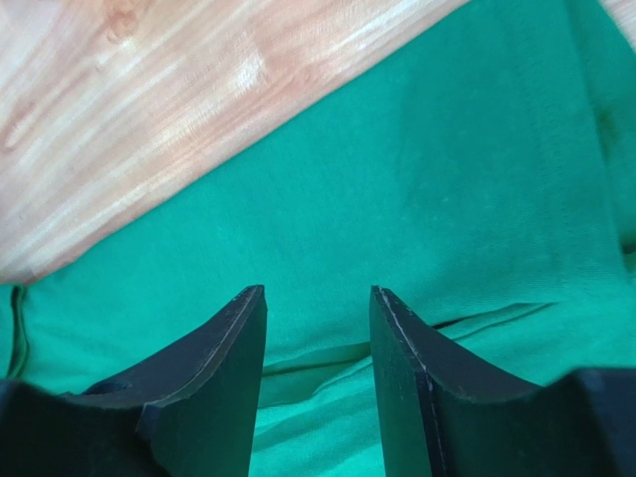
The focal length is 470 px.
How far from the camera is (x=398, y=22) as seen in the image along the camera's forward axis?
20.3 centimetres

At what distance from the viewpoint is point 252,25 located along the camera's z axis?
9.06 inches

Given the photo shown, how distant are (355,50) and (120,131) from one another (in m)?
0.151

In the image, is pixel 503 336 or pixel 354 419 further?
pixel 354 419

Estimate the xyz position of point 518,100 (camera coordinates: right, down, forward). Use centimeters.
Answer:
(7.8, -5.4, 18.4)

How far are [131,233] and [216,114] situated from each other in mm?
94

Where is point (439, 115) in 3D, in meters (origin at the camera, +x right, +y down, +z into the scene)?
(0.052, -0.052, 0.201)

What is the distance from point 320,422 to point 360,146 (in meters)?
0.148

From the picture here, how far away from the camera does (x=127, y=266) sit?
11.47 inches

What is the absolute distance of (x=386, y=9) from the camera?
0.668 feet

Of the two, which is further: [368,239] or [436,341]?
[368,239]

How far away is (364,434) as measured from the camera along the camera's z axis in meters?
0.239

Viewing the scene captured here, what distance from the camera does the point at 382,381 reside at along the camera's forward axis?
11.1 centimetres

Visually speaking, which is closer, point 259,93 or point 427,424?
point 427,424

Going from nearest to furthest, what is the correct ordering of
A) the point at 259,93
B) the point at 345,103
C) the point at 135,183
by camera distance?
the point at 345,103, the point at 259,93, the point at 135,183

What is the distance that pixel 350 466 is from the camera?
9.61 inches

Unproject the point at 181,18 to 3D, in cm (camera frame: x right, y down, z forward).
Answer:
(-7.2, -11.5, 24.6)

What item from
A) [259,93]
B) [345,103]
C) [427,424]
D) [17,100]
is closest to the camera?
[427,424]

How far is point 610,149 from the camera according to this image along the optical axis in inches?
6.69

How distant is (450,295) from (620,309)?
64 millimetres

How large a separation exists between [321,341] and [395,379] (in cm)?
16.1

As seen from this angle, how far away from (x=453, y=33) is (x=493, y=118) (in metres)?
0.037

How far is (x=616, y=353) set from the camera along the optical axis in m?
0.190
